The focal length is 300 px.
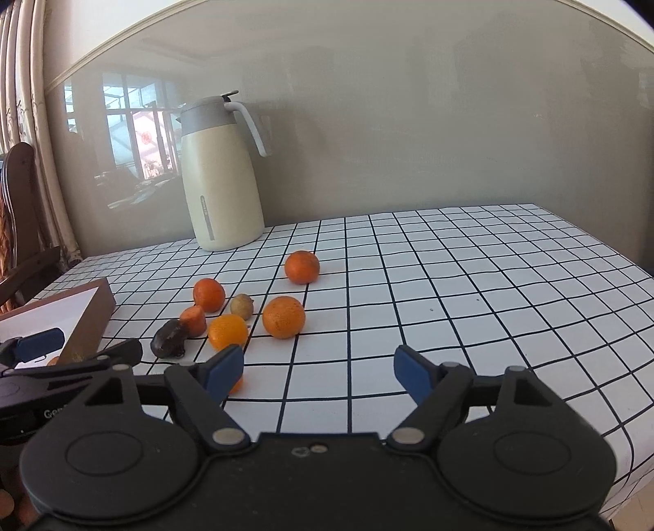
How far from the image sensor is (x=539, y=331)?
0.707ft

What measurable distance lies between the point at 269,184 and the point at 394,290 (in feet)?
1.261

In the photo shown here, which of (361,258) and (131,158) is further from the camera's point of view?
(131,158)

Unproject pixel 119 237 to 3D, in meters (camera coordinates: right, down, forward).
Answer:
(-0.523, -0.107, 0.671)

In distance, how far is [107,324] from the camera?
333 mm

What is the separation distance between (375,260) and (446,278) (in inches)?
3.97

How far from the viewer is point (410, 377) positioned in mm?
110

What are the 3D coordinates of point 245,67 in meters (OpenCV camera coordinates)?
(-0.148, -0.418, 0.489)

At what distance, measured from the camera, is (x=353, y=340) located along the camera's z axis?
25.6 centimetres

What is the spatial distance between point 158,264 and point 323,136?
39.5 centimetres

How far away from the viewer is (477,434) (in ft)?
0.173

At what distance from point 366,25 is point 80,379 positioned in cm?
66.0

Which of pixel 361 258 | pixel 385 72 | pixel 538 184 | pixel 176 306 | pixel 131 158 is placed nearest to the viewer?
pixel 176 306

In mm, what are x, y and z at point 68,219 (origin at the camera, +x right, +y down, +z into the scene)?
(-733, -172, 655)

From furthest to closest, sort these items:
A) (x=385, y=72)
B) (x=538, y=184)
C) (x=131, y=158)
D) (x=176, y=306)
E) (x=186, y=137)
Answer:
(x=131, y=158) > (x=538, y=184) > (x=385, y=72) > (x=186, y=137) > (x=176, y=306)

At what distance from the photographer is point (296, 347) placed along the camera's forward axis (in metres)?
0.260

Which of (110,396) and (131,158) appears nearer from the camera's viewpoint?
(110,396)

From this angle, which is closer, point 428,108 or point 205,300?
point 205,300

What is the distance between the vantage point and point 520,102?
0.461m

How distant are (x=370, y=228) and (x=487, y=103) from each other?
1.223 ft

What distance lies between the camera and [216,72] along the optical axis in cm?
49.5

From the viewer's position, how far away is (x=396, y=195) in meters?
0.581

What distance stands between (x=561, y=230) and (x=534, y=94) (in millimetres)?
327
